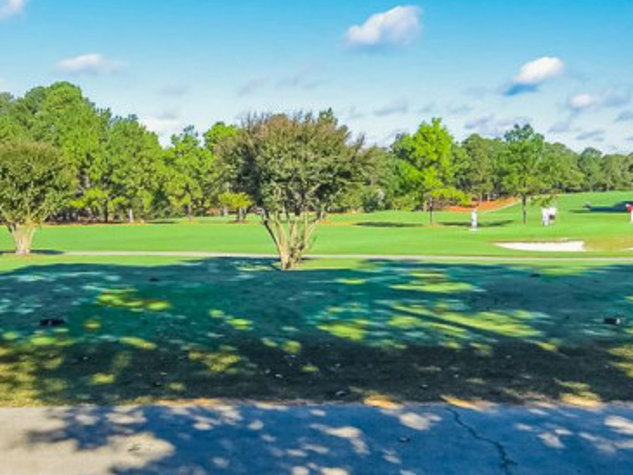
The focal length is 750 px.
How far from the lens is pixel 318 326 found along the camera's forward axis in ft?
35.9

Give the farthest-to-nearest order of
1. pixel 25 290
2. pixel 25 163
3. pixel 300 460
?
1. pixel 25 163
2. pixel 25 290
3. pixel 300 460

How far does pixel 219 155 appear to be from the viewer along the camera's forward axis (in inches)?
870

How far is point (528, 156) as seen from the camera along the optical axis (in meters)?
60.9

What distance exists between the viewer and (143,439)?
629 cm

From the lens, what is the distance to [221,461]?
577 centimetres

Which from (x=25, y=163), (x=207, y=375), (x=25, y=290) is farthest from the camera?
(x=25, y=163)

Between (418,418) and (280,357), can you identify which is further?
(280,357)

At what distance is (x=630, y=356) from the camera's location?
30.6ft

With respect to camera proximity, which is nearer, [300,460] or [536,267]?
[300,460]

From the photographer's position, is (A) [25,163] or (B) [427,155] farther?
(B) [427,155]

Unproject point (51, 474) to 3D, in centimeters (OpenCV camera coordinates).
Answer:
(-198, 176, 551)

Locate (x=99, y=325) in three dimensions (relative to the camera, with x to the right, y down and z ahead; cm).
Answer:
(-324, 130, 1095)

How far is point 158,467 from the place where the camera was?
5.66 meters

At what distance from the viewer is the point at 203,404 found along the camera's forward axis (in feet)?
24.1

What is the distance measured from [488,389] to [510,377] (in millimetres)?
568

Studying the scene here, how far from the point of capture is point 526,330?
35.2 feet

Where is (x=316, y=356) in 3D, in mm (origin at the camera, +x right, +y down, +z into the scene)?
(-34, 1429, 9316)

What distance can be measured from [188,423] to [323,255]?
26.9 meters

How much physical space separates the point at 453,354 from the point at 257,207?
14.5m

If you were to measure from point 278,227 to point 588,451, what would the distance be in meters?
16.5

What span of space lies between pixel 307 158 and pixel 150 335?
454 inches

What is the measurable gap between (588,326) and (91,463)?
753 centimetres
